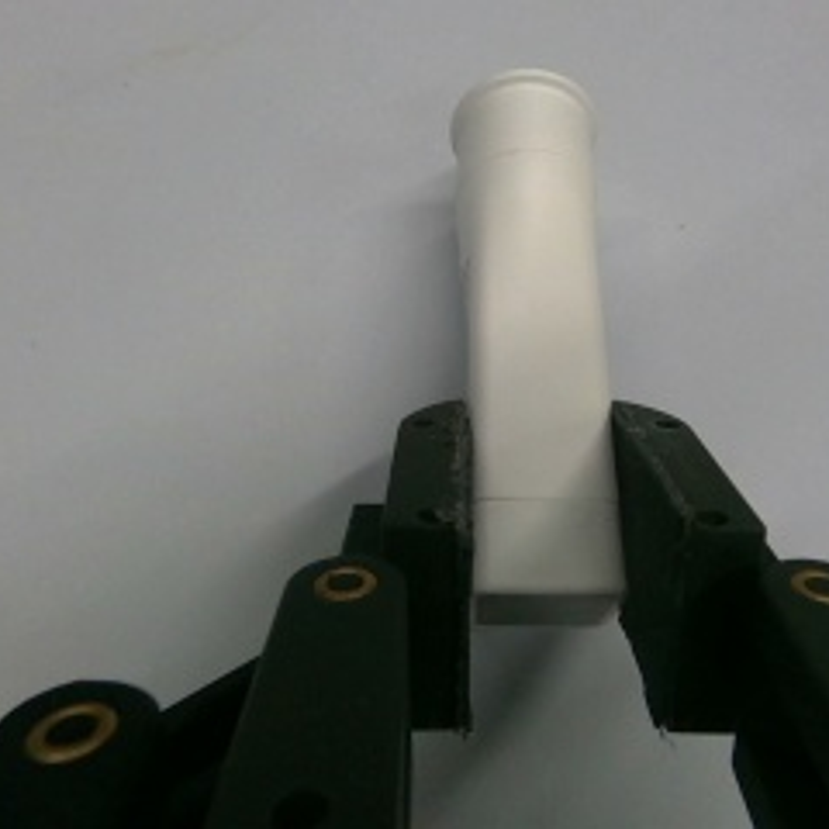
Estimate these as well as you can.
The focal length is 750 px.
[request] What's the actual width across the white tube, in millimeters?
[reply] 18 mm.
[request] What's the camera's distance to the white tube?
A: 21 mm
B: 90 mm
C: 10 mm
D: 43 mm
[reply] B
